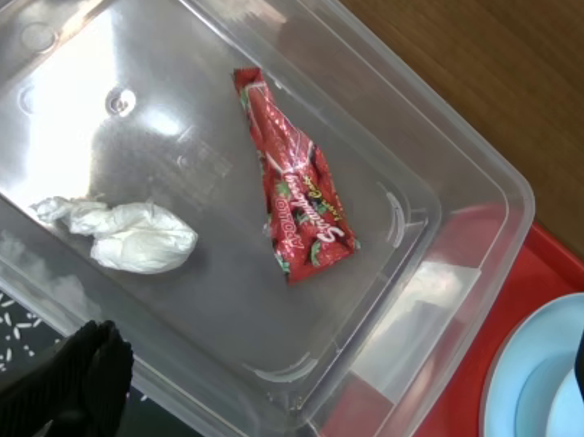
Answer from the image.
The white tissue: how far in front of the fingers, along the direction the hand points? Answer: roughly 137 mm
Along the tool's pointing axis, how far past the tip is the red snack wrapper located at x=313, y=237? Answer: roughly 180 mm
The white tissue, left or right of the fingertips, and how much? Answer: left 111 mm
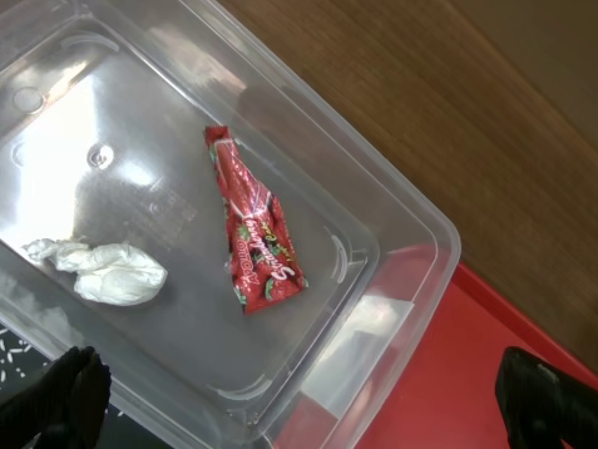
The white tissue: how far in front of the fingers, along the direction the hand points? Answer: roughly 137 mm
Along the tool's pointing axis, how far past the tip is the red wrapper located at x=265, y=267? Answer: roughly 181 mm
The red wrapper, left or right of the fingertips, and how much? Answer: left 28 mm
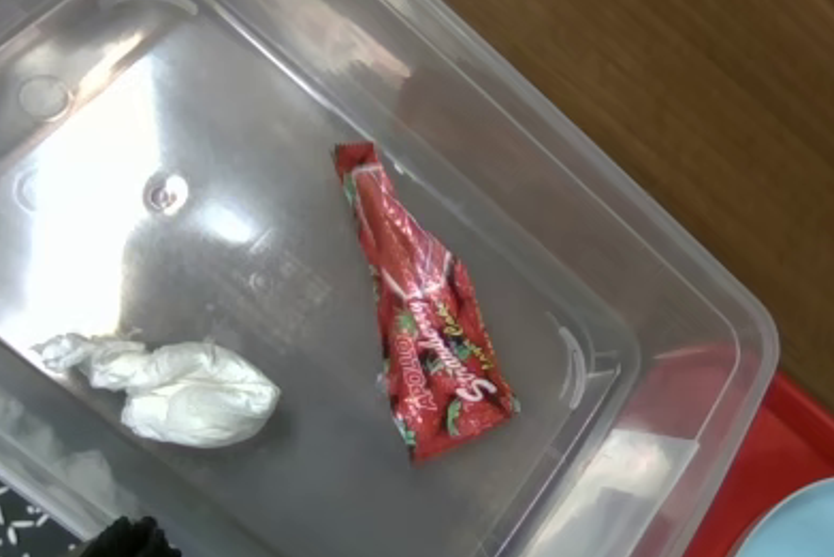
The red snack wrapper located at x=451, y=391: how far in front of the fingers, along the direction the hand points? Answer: roughly 180 mm
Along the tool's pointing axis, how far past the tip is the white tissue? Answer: roughly 137 mm
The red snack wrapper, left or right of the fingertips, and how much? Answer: left 26 mm
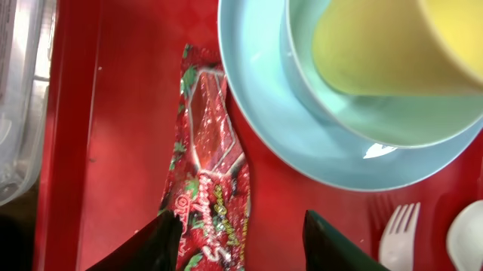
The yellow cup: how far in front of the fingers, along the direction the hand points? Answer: roughly 13 mm
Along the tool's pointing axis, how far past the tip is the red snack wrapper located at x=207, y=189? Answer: roughly 48 mm
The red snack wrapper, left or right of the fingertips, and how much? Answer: left 20 mm
